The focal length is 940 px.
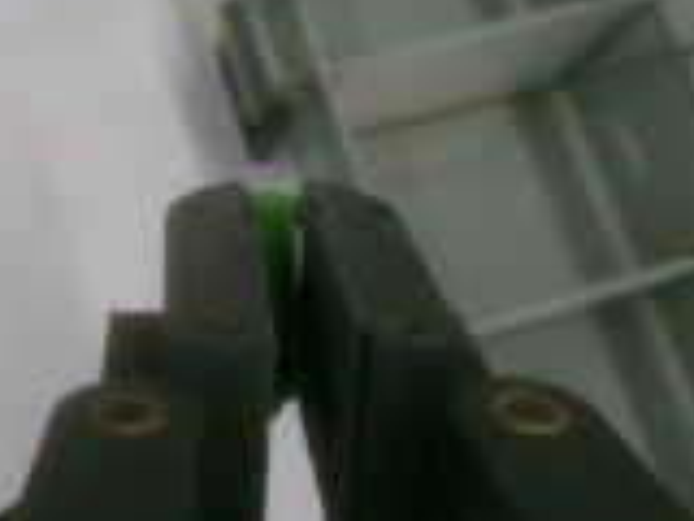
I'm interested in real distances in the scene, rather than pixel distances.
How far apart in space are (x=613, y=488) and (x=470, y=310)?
137mm

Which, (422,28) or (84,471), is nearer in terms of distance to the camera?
(84,471)

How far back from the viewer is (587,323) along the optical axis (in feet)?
0.673

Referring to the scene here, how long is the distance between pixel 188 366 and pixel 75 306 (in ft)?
0.388

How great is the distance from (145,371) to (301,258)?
0.022 m

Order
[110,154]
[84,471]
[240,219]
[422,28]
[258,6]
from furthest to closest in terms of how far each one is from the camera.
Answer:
[422,28]
[110,154]
[258,6]
[240,219]
[84,471]

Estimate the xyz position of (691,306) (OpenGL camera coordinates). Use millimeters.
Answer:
(64, -8, -194)

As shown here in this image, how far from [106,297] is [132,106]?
0.136ft

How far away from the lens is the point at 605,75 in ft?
0.646

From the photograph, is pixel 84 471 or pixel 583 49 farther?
pixel 583 49

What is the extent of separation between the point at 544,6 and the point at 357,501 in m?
0.158

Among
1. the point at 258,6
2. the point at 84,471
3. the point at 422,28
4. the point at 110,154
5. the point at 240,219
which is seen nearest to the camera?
the point at 84,471

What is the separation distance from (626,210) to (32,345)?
0.409ft

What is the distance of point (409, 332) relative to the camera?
0.076m

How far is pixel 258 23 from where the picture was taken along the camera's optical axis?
16.9 centimetres

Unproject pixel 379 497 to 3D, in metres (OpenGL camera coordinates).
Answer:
(0.002, -0.019, -0.078)

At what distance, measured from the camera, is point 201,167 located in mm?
195

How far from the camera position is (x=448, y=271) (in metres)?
0.201

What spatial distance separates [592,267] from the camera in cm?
20.9

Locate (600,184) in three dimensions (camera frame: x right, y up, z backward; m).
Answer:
(0.052, 0.016, -0.210)

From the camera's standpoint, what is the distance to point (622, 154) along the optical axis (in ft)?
0.661

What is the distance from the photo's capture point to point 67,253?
7.31 inches

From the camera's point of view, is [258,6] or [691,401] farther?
[691,401]
